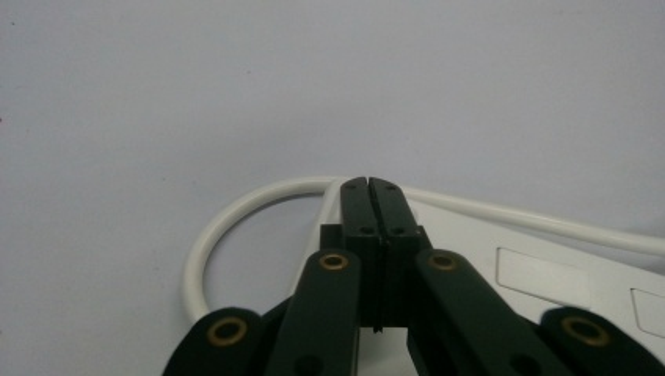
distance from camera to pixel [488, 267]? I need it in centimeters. About 11.2 cm
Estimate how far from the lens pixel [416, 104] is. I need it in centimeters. About 18.6 cm
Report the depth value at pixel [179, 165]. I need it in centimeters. About 15.3 cm
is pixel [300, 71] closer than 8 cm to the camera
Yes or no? No
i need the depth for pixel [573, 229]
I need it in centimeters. About 13.2 cm
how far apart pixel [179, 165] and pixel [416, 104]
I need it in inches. About 4.9 in
